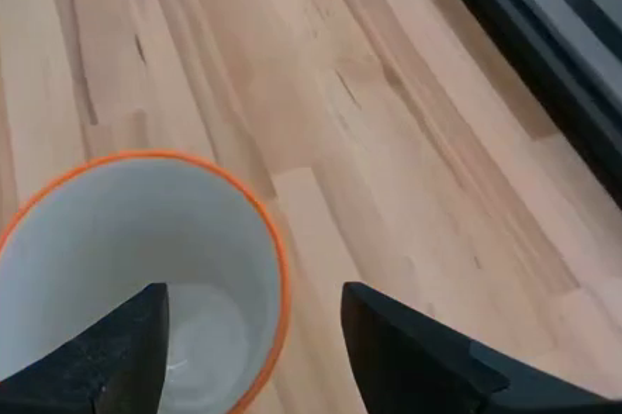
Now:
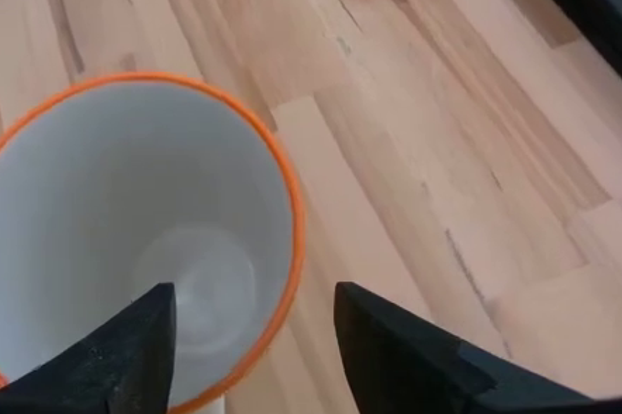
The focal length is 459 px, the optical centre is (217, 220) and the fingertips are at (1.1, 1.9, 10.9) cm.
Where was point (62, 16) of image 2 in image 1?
[79, 68]
